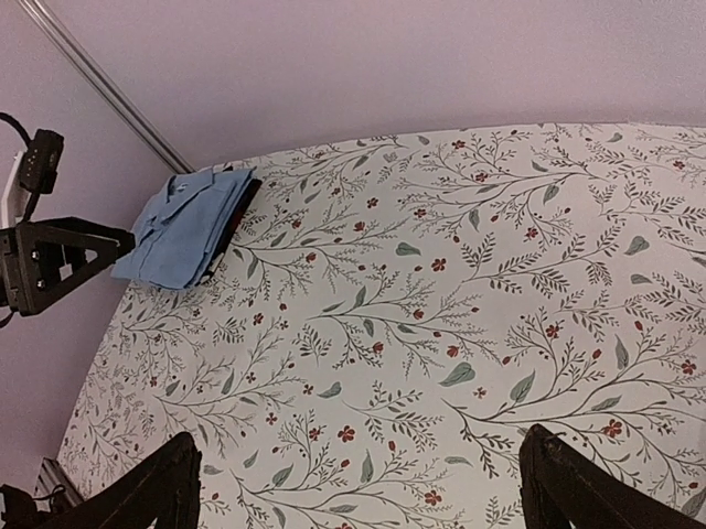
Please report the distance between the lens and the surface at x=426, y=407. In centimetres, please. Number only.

32.2

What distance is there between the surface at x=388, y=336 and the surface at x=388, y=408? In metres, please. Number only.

0.075

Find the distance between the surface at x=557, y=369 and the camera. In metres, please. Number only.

0.288

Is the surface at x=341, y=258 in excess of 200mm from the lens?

Yes

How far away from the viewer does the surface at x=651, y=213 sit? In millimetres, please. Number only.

315

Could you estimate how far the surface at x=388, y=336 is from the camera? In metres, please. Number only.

0.378

